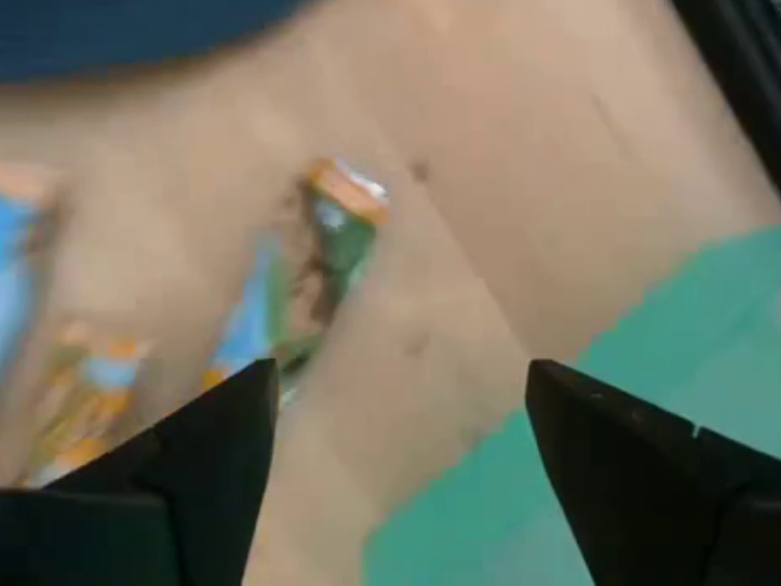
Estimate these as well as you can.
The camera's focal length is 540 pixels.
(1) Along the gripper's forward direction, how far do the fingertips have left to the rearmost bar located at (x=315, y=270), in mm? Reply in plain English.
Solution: In the gripper's forward direction, the gap from the tips to the rearmost bar located at (x=315, y=270) measures 98 mm.
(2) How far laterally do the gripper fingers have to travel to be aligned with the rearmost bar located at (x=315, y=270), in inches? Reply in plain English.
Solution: Taken left-right from the claw, the rearmost bar located at (x=315, y=270) is located 1.0 in to the left.
